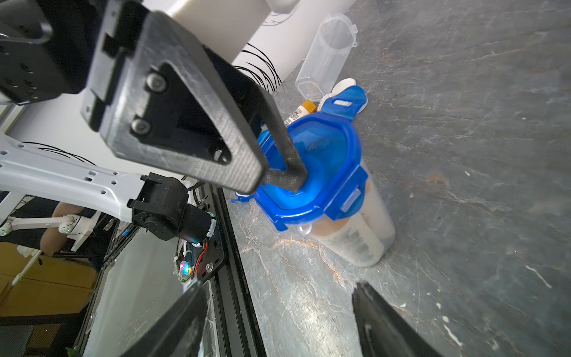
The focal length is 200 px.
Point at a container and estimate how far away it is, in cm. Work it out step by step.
Position in the image: (334, 41)
Endpoints: (310, 48), (342, 66)
Apparent size = √((342 - 310)² + (66 - 48)²) = 37 px
Physical size ≈ 7.6 cm
Distance = focal length · physical size / apparent size = 200 · 7.6 / 37 = 41.1 cm
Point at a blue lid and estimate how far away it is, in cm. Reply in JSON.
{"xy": [324, 135], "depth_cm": 14.2}
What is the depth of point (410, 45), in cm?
34.1
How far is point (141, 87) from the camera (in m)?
0.091
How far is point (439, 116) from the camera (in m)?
0.250
